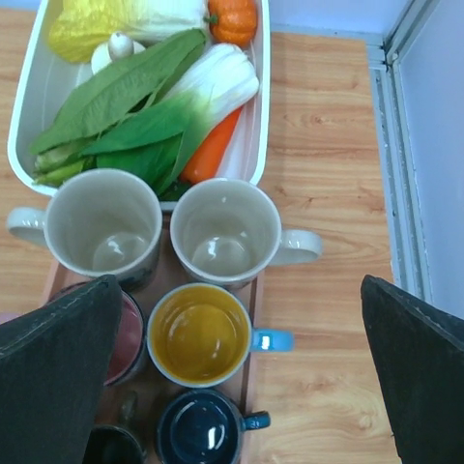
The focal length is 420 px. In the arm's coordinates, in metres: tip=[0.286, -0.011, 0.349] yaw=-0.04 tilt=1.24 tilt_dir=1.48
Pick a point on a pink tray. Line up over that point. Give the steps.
Pink tray: at (156, 389)
Going straight down, the gripper lands at: (206, 342)
Gap right in the image ≈ -0.047 m
Gap up in the image ≈ -0.040 m
Image right, in the arm's axes = (cos(yaw), sin(yaw)) = (cos(-0.04), sin(-0.04)) = (0.999, -0.040)
Image up, in the arm's axes = (-sin(yaw), cos(yaw)) = (0.040, 0.999)
Move = gap right × image right + gap up × image up = -0.047 × (0.999, -0.040) + (-0.040) × (0.040, 0.999) = (-0.049, -0.038) m
New position = tip + move = (0.286, -0.011) + (-0.049, -0.038) = (0.237, -0.049) m
Length of the move = √((-0.049)² + (-0.038)²) = 0.062 m
Lined up to begin with (within 0.02 m)? 0.062 ≥ 0.02, so no
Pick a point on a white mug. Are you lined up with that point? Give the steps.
White mug: at (99, 226)
Going straight down, the gripper lands at: (206, 342)
Gap right in the image ≈ -0.111 m
Gap up in the image ≈ 0.116 m
Image right, in the arm's axes = (cos(yaw), sin(yaw)) = (cos(-0.04), sin(-0.04)) = (0.999, -0.040)
Image up, in the arm's axes = (-sin(yaw), cos(yaw)) = (0.040, 0.999)
Move = gap right × image right + gap up × image up = -0.111 × (0.999, -0.040) + 0.116 × (0.040, 0.999) = (-0.106, 0.120) m
New position = tip + move = (0.286, -0.011) + (-0.106, 0.120) = (0.180, 0.109) m
Length of the move = √((-0.106)² + 0.120²) = 0.160 m
Lined up (within 0.02 m)? 0.160 ≥ 0.02, so no
